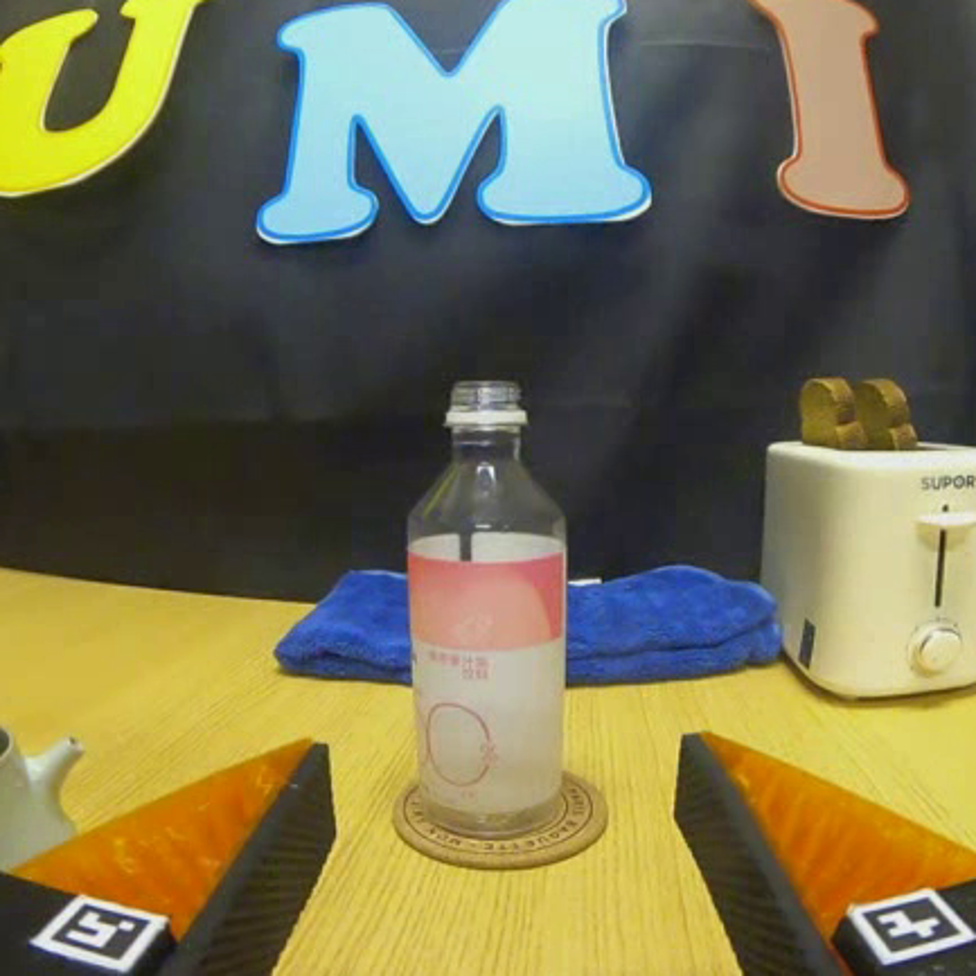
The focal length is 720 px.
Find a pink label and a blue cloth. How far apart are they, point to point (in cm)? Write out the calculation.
Pink label: at (481, 602), depth ≈ 20.6 cm
Blue cloth: at (661, 625), depth ≈ 39.1 cm
Offset across the image ≈ 11.6 cm
Depth offset = 39.1 - 20.6 = 18.5 cm
Total distance = sqrt(offset across the image^2 + depth offset^2) = sqrt(11.6^2 + 18.5^2) = 21.8 cm
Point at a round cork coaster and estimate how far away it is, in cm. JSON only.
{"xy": [542, 846], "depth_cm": 21.0}
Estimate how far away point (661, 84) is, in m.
0.512
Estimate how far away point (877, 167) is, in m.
0.497
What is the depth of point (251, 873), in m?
0.088
